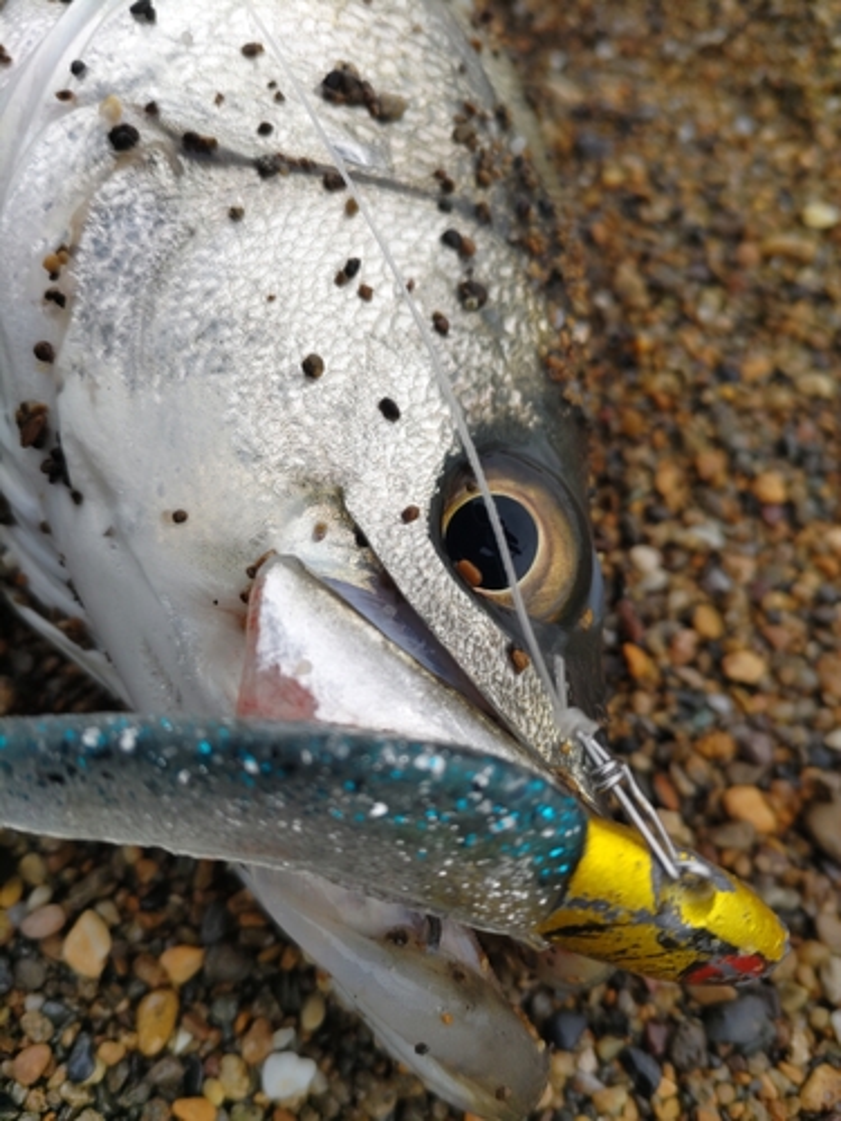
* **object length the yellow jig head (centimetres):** 3.0
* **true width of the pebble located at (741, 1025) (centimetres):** 1.0
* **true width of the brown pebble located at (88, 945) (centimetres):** 0.8
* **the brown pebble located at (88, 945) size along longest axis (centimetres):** 1.1
